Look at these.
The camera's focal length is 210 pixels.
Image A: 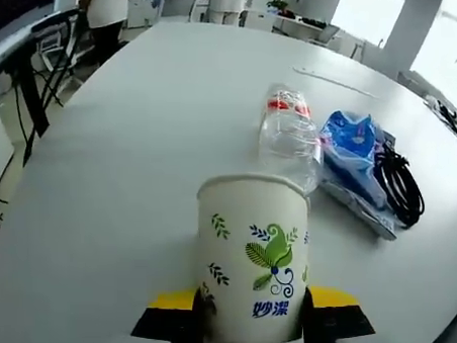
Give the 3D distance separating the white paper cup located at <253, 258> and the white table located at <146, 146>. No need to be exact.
The real-world distance between the white paper cup located at <253, 258> and the white table located at <146, 146> is approximately 17 centimeters.
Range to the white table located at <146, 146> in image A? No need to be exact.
Along the camera's viewing axis, the white table located at <146, 146> in image A is 21 centimeters out.
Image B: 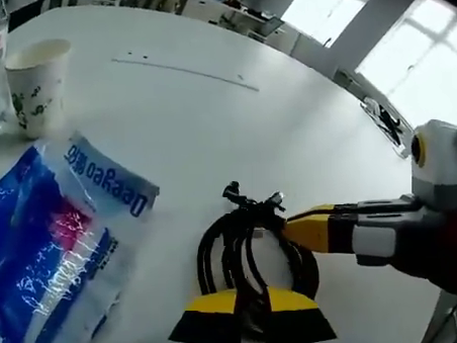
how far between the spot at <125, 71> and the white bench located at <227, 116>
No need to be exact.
The actual distance between the spot at <125, 71> and the white bench located at <227, 116> is close to 17 centimeters.
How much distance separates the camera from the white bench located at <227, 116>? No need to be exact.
The image puts the white bench located at <227, 116> at a depth of 29 centimeters.
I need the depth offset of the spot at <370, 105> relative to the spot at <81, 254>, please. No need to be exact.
The distance from the camera to the spot at <370, 105> minus the distance to the spot at <81, 254> comes out to 114 centimeters.
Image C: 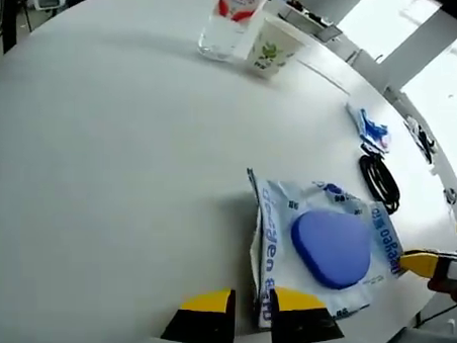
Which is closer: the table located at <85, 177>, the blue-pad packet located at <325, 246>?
Comparing the table located at <85, 177> and the blue-pad packet located at <325, 246>, the smaller distance from the camera belongs to the table.
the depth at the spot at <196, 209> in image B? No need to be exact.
The spot at <196, 209> in image B has a depth from the camera of 18 centimeters.
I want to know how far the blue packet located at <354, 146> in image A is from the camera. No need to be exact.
The distance between the lens and the blue packet located at <354, 146> in image A is 23 centimeters.
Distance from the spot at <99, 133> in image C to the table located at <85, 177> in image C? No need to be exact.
The spot at <99, 133> in image C lies at a distance from the table located at <85, 177> in image C of about 4 centimeters.
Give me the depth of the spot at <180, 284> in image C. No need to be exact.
Seen from the camera, the spot at <180, 284> in image C lies at a depth of 11 centimeters.
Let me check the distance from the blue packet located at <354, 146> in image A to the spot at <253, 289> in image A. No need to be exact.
Going straight from the blue packet located at <354, 146> in image A to the spot at <253, 289> in image A covers 23 centimeters.
